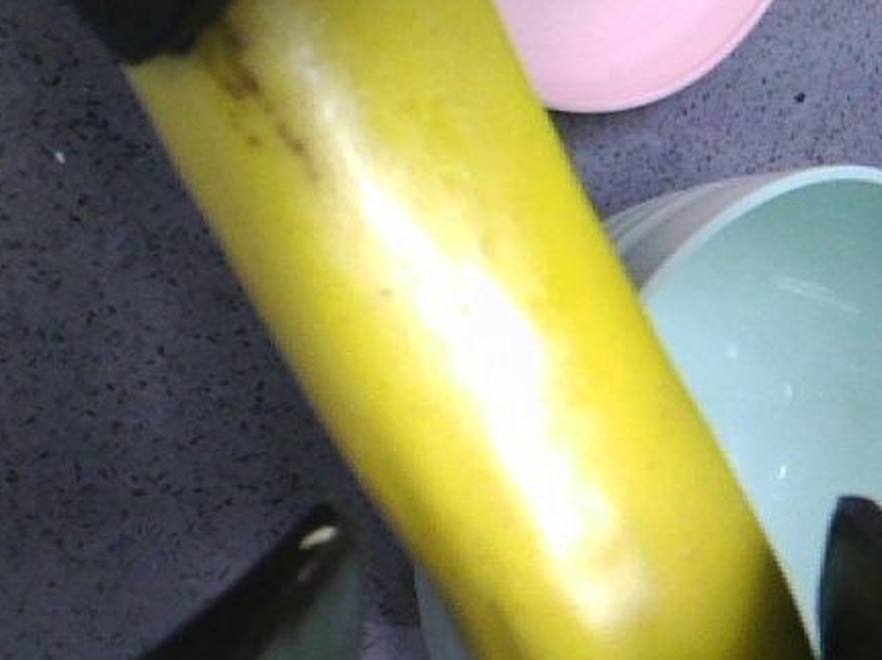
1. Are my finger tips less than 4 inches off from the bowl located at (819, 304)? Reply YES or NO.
NO.
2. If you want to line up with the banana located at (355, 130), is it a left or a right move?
Left.
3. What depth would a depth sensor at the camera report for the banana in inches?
3.9 inches.
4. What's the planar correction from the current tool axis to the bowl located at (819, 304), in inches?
Right: 3.2 inches, then down: 1.9 inches.
